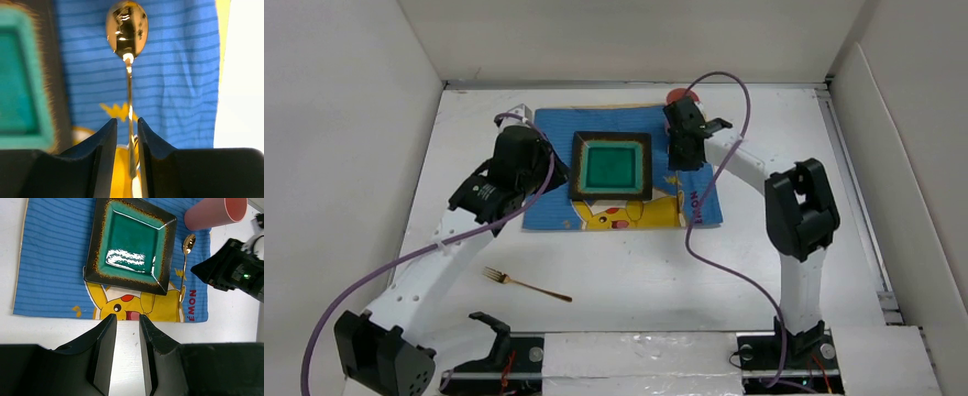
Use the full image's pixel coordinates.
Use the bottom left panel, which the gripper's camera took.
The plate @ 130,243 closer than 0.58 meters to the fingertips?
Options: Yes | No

Yes

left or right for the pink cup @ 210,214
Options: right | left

right

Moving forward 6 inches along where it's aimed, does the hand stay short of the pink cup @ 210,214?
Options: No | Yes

Yes

